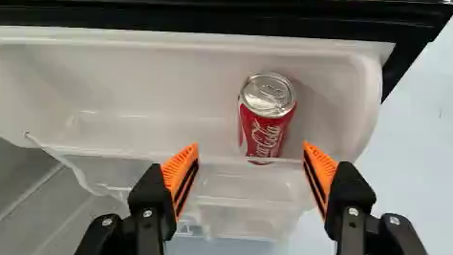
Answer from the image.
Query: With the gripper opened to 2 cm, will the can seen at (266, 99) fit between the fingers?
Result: no
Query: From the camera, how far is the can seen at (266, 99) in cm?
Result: Depth: 20.5 cm.
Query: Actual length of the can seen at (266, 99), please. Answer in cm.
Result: It comes to about 9.1 cm.
